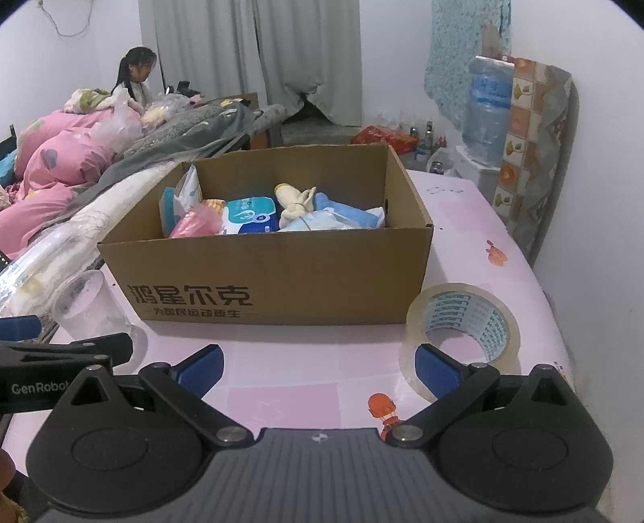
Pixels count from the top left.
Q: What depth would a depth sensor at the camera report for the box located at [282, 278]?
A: The depth is 0.247m.
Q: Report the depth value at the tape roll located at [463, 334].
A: The camera is 0.263m from the tape roll located at [463, 334].
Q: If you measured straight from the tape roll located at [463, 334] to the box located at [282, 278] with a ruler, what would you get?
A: Around 0.178m, point to point.
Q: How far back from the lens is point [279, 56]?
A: 2.306m from the camera.
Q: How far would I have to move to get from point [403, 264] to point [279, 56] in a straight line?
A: ~2.982m
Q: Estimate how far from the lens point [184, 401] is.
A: Somewhere near 0.063m.
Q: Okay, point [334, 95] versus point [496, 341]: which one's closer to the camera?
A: Point [496, 341], I think.
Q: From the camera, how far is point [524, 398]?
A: Roughly 0.062m from the viewpoint.
